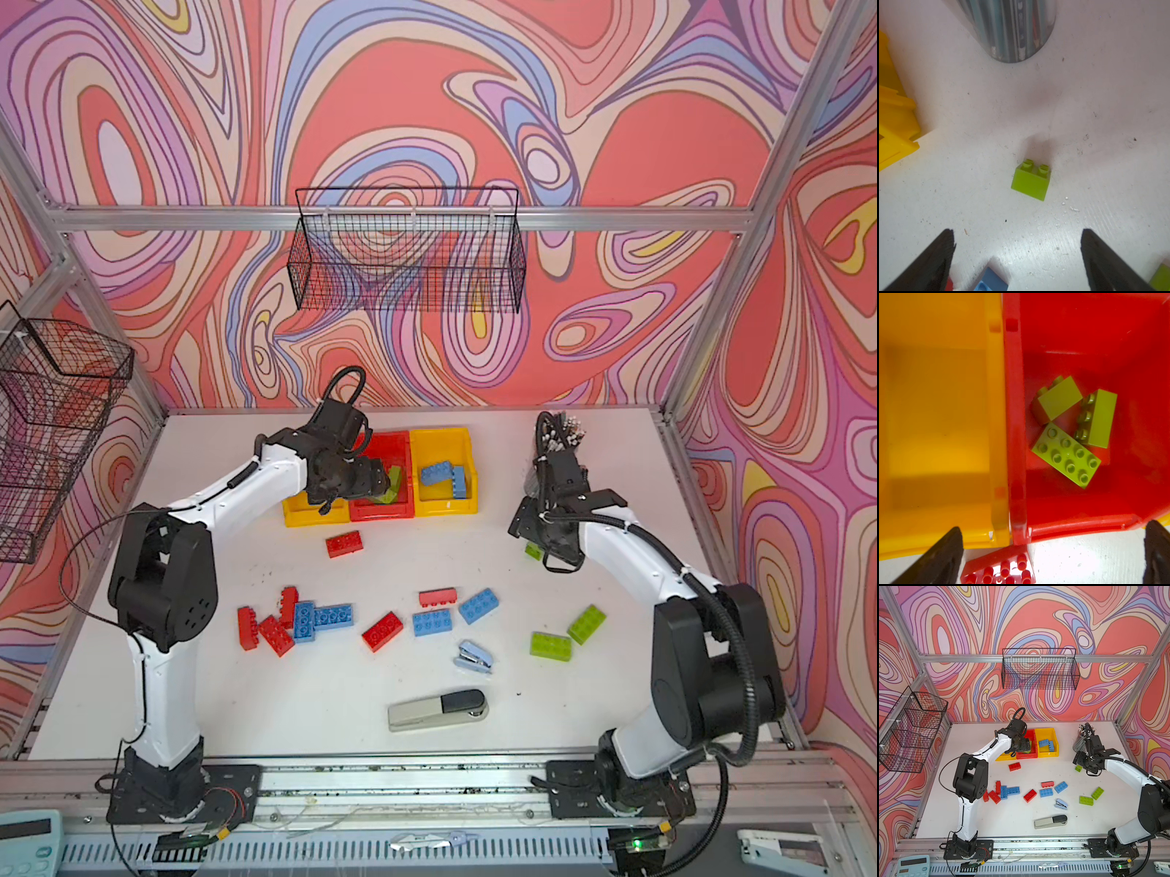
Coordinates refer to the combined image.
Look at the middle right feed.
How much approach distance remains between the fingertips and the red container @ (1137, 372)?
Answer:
8.9 cm
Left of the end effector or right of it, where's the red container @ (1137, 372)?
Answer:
right
